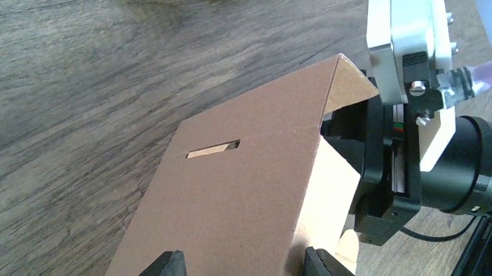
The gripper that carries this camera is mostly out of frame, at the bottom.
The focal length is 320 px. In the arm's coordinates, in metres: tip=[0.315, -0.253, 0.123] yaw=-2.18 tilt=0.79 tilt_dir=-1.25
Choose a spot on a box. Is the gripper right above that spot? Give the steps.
Box: at (249, 189)
Where the gripper would land: (231, 265)
Error right in the image ≈ 0.012 m
Error up in the image ≈ 0.026 m
Image right, in the arm's axes = (cos(yaw), sin(yaw)) = (cos(-2.18), sin(-2.18)) = (-0.572, -0.820)
Image up, in the arm's axes = (-sin(yaw), cos(yaw)) = (0.820, -0.572)
Move = error right × image right + error up × image up = 0.012 × (-0.572, -0.820) + 0.026 × (0.820, -0.572) = (0.014, -0.025) m
New position = tip + move = (0.315, -0.253) + (0.014, -0.025) = (0.329, -0.278) m
Length of the move = √(0.014² + (-0.025)²) = 0.029 m
Lined up (within 0.02 m)? 0.029 ≥ 0.02, so no
